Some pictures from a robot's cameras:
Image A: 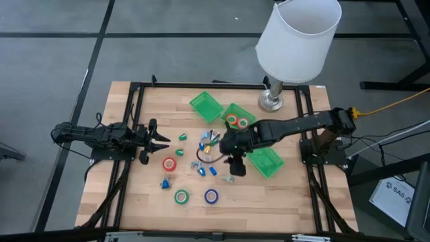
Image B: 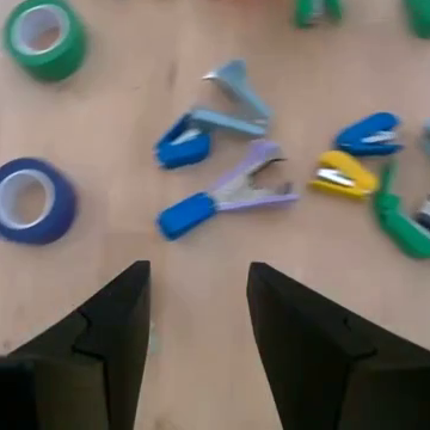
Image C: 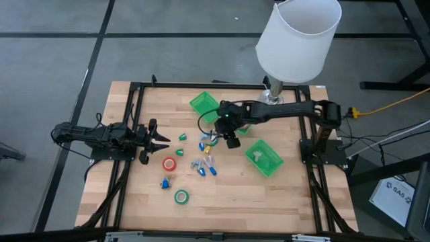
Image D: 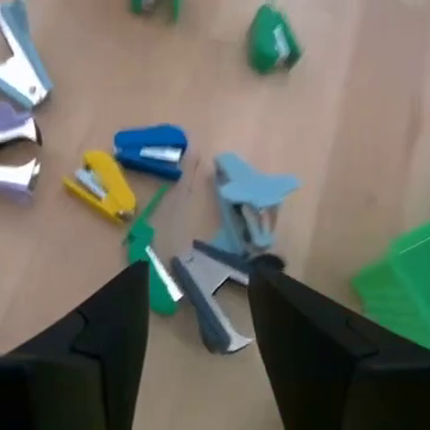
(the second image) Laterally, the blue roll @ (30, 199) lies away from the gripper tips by 4.5 inches to the left.
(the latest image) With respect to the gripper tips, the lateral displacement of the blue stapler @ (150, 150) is 0.8 inches to the left.
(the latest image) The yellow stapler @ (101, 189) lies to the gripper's left.
